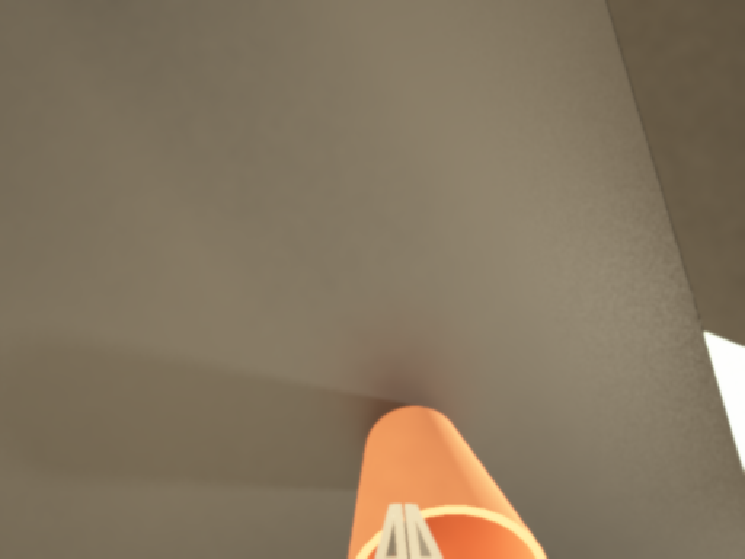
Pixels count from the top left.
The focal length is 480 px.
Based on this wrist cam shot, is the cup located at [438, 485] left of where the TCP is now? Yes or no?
No.
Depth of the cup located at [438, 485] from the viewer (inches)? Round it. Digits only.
7
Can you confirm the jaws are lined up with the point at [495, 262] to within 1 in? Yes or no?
No.
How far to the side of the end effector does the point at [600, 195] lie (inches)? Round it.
right: 4
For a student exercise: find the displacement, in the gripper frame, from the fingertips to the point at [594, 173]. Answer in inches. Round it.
right: 4, up: 3, forward: 6
